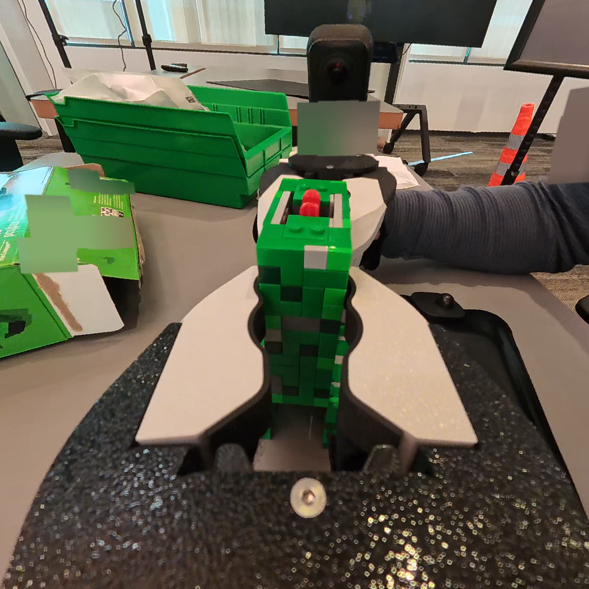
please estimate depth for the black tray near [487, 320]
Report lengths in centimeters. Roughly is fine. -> ~26 centimetres
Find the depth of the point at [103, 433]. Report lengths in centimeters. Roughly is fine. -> ~6 centimetres
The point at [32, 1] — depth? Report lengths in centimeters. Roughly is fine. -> ~285 centimetres
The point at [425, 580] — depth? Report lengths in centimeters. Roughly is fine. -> ~4 centimetres
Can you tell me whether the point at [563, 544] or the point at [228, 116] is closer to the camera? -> The point at [563, 544]
